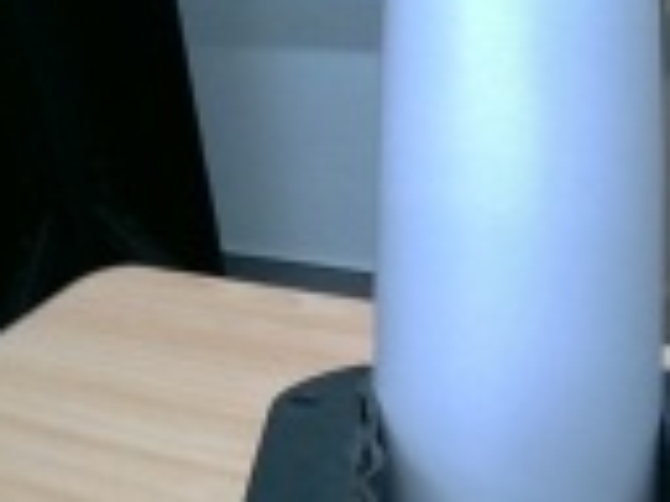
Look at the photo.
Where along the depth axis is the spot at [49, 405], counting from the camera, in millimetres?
492 mm.
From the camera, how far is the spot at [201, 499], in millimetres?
415 mm.
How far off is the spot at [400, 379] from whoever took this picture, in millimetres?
93 mm.
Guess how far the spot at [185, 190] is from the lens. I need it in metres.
1.343 m.
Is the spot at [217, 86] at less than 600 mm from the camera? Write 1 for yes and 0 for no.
0
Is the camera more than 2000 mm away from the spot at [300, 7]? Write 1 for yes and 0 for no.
0
